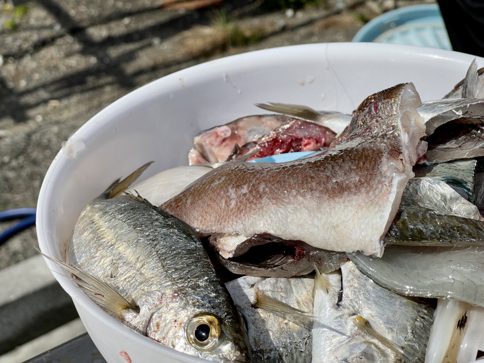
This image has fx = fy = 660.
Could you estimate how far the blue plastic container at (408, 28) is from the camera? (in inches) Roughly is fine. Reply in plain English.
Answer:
The z-distance from the camera to the blue plastic container at (408, 28) is 37 in.
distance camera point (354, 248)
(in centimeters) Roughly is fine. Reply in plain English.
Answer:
The z-distance from the camera to point (354, 248) is 40 cm.
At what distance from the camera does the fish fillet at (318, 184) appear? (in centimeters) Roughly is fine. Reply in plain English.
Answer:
From the viewpoint of this photo, the fish fillet at (318, 184) is 41 cm away.
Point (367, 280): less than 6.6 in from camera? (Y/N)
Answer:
N
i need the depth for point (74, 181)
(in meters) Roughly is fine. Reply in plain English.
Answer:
Measured from the camera, point (74, 181) is 0.50 m away.
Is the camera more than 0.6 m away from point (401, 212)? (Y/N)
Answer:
N
